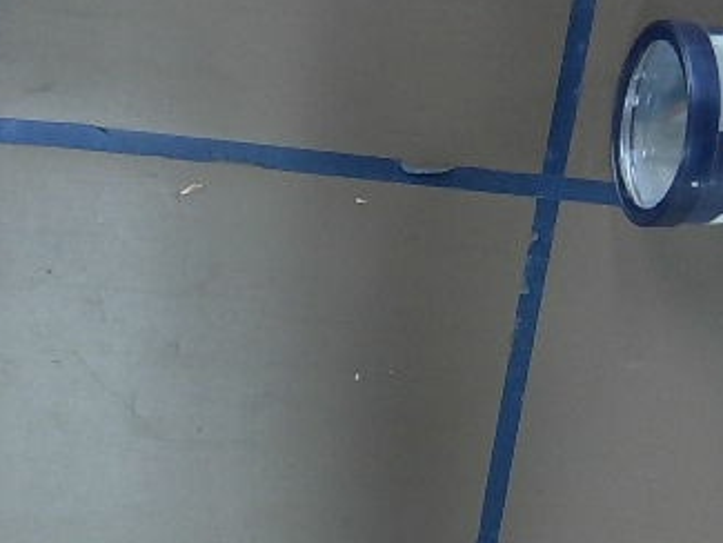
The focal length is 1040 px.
Question: Check whether the distance from the camera to the spot at <303, 125> exceeds 22 cm.
Answer: yep

Question: In this picture, how far from the camera is the spot at <23, 386>?
Answer: ~43.7 cm

Question: How far are the spot at <303, 125> and the spot at <695, 16> from each other?
Answer: ~16.3 cm

